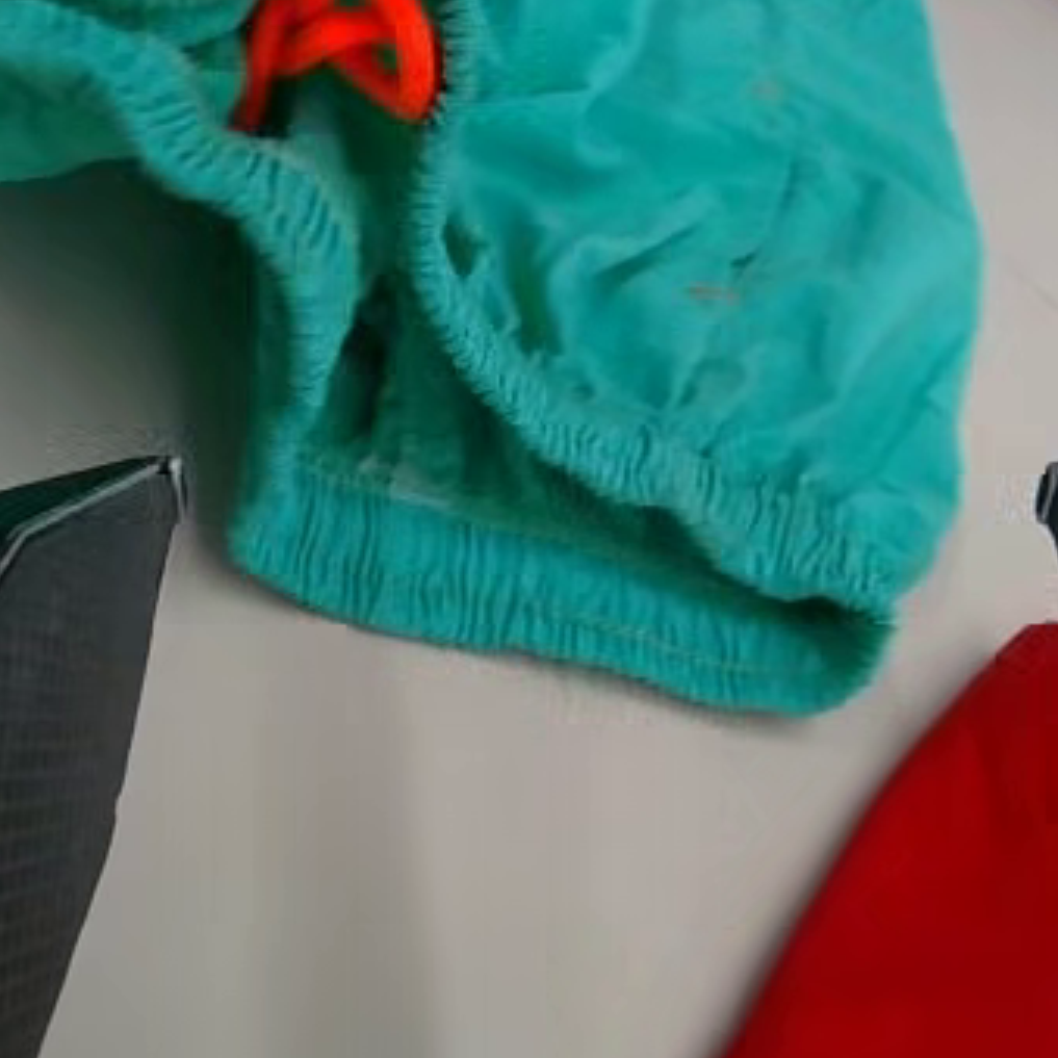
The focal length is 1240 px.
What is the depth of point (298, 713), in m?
0.172
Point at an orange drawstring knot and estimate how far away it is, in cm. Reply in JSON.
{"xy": [344, 23], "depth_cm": 15.6}
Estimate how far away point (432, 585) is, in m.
0.186
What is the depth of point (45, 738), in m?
0.073
